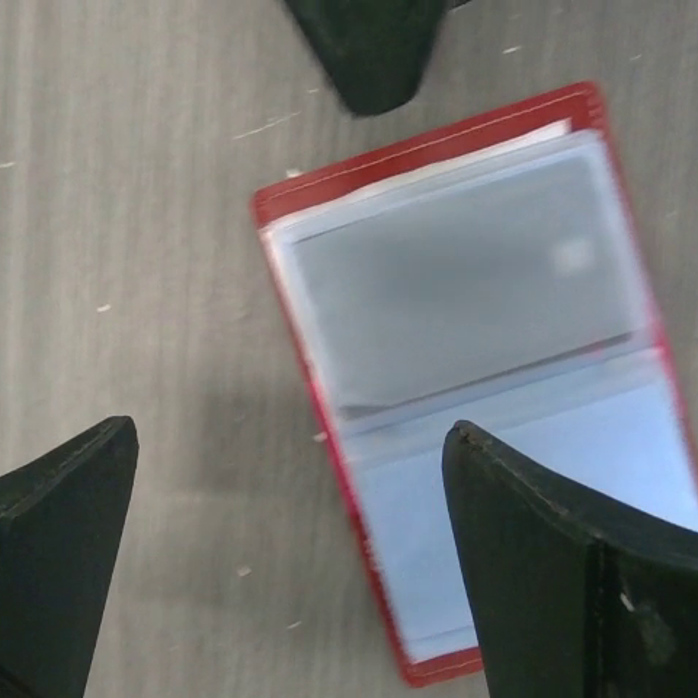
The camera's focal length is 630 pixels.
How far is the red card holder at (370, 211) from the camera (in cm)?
18.6
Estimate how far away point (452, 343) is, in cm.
18.8
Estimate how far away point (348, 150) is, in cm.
18.7
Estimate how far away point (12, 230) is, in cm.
19.3
